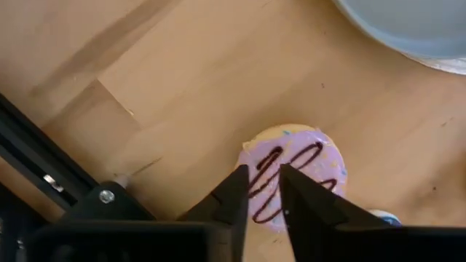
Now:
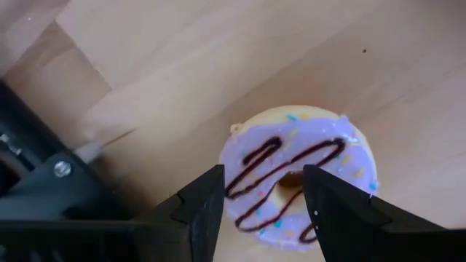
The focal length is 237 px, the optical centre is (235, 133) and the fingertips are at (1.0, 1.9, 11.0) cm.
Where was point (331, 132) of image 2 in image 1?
[313, 139]
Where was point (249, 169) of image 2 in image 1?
[262, 171]
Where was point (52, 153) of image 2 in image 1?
[92, 187]
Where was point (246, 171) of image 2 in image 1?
[260, 173]
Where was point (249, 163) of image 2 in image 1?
[261, 167]
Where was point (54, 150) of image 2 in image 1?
[91, 185]
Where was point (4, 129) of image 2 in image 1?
[50, 171]
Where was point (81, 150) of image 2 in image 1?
[116, 180]
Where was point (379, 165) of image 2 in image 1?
[345, 158]
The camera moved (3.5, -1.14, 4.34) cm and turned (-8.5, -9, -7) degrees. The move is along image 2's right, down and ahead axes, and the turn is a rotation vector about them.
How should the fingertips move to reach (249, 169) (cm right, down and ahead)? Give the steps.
Match in image 1: (262, 171)
Lens distortion: small
With the camera's turn undone = (262, 171) rotated by (8.5, 9, 7) degrees = (297, 141)
Disparity in x = 297 - 249 = 48 px
Pixels from centre = 297 - 235 = 62 px
Depth = (focal length × move right - pixels from centre × move ahead) / disparity = (237 × 3.5 - 62 × 4.34) / 48 = (829.5 - 269.08) / 48 = 560.42 / 48 = 11.7 cm
Right of the camera = (x - centre x) × depth / focal length = (249 - 235) × 11.7 / 237 = 0.7 cm
Down from the camera = (y - centre y) × depth / focal length = (169 - 133) × 11.7 / 237 = 1.8 cm
Offset = (right, down, depth) - fingertips = (0.7, 1.8, 11.7) - (1.0, 1.9, 11.0) = (-0.3, -0.1, 0.7) cm
Between the fingers? maybe
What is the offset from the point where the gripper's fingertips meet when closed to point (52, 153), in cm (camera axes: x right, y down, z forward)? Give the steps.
Match in image 1: (92, 187)
Lens distortion: small
With the camera's turn undone = (92, 187) rotated by (8.5, 9, 7) degrees = (138, 134)
Disparity in x = 138 - 52 = 86 px
Pixels from centre = 138 - 235 = -97 px
Depth = (focal length × move right - pixels from centre × move ahead) / disparity = (237 × 3.5 - (-97) × 4.34) / 86 = (829.5 - (-420.98)) / 86 = 1250.48 / 86 = 14.5 cm
Right of the camera = (x - centre x) × depth / focal length = (52 - 235) × 14.5 / 237 = -11.2 cm
Down from the camera = (y - centre y) × depth / focal length = (153 - 133) × 14.5 / 237 = 1.2 cm
Offset = (right, down, depth) - fingertips = (-11.2, 1.2, 14.5) - (1.0, 1.9, 11.0) = (-12.2, -0.7, 3.5) cm
Between the fingers? no
